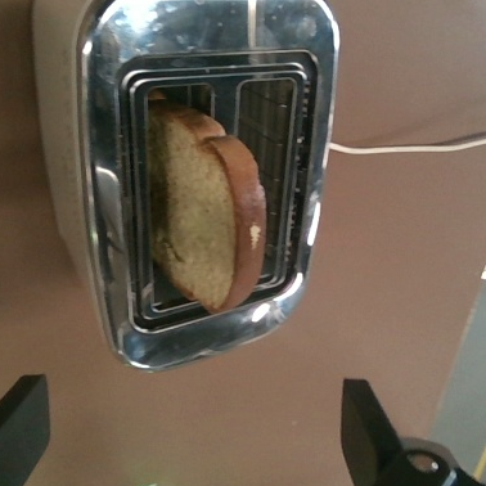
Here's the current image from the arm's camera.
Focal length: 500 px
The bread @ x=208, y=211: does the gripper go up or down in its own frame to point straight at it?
Shift up.
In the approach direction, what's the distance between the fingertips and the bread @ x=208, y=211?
Around 9.8 cm forward.
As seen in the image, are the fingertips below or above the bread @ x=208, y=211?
The fingertips appear below the bread @ x=208, y=211 in the image.
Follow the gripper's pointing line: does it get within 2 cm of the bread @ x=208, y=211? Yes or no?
no
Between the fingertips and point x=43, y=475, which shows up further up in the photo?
The fingertips are further up in the photo.
